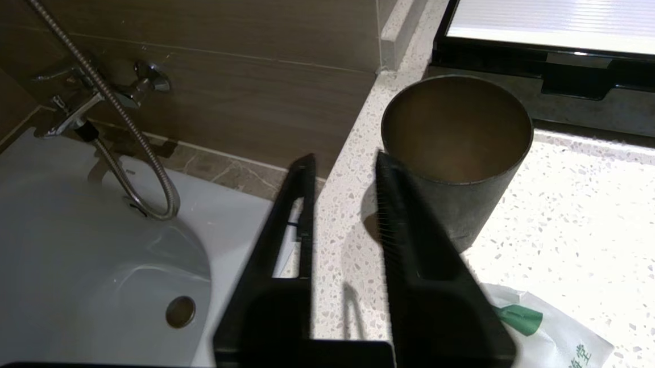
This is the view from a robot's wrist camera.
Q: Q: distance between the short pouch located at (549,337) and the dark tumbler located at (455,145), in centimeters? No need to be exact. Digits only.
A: 13
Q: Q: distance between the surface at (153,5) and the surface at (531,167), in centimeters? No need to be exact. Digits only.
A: 47
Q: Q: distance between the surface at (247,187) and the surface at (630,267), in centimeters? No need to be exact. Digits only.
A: 58
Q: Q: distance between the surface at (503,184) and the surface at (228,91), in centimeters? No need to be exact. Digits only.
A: 46
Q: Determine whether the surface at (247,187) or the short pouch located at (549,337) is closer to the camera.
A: short pouch located at (549,337)
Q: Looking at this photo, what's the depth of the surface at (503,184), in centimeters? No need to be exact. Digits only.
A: 19
